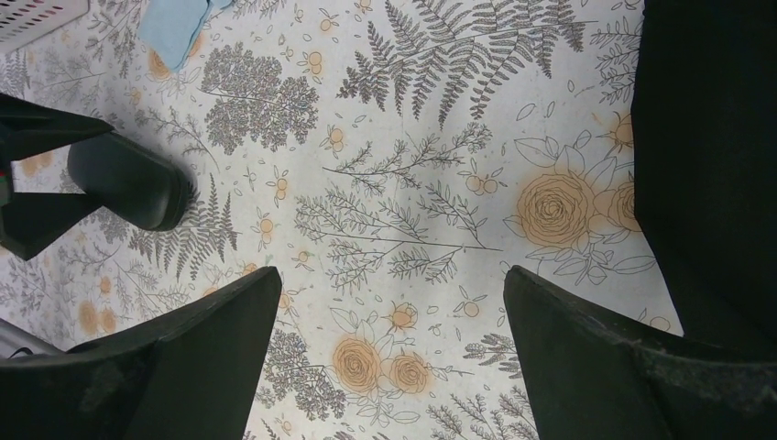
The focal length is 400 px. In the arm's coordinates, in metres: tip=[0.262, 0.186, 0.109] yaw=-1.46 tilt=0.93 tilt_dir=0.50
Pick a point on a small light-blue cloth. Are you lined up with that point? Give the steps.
Small light-blue cloth: pixel (176, 29)
Going straight down, the gripper lands at: (471, 248)
Gap right in the image ≈ -0.265 m
Gap up in the image ≈ 0.185 m
Image right, in the arm's axes = (cos(yaw), sin(yaw)) = (cos(-1.46), sin(-1.46)) = (0.111, -0.994)
Image up, in the arm's axes = (-sin(yaw), cos(yaw)) = (0.994, 0.111)
Move = gap right × image right + gap up × image up = -0.265 × (0.111, -0.994) + 0.185 × (0.994, 0.111) = (0.154, 0.284) m
Goal = tip + move = (0.262, 0.186) + (0.154, 0.284) = (0.416, 0.470) m
Distance to move = √(0.154² + 0.284²) = 0.323 m
Lined up (within 0.02 m)? 0.323 ≥ 0.02, so no
